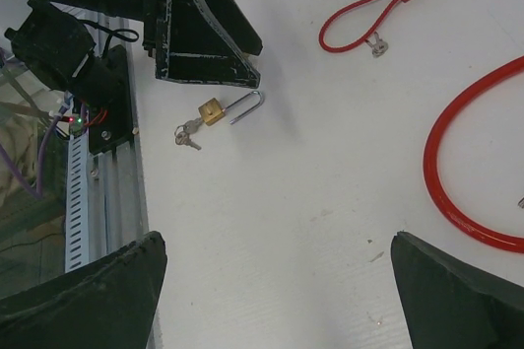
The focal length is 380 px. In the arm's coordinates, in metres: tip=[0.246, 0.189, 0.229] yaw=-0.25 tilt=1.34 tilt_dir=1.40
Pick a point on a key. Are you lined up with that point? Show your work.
Key: at (181, 138)
Where the gripper would land if lowered vertically: (365, 316)
Error right in the picture ≈ -0.211 m
Error up in the picture ≈ 0.228 m
Picture right, in the arm's axes = (cos(yaw), sin(yaw)) = (cos(-0.25), sin(-0.25)) = (0.969, -0.247)
Picture up, in the arm's axes = (-sin(yaw), cos(yaw)) = (0.247, 0.969)
Move = error right · picture right + error up · picture up = -0.211 · (0.969, -0.247) + 0.228 · (0.247, 0.969) = (-0.148, 0.273) m
New position = tip + move = (0.246, 0.189) + (-0.148, 0.273) = (0.098, 0.462) m
Distance to move = √((-0.148)² + 0.273²) = 0.311 m
Lined up (within 0.02 m)? 0.311 ≥ 0.02, so no
